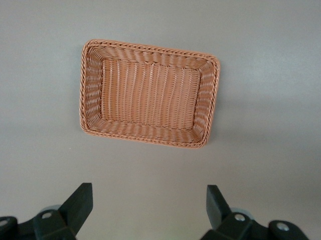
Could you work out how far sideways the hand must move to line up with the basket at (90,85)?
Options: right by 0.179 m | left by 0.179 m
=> left by 0.179 m
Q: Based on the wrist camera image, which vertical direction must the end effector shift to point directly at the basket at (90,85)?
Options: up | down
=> up
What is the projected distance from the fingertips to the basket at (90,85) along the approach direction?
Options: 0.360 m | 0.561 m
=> 0.360 m
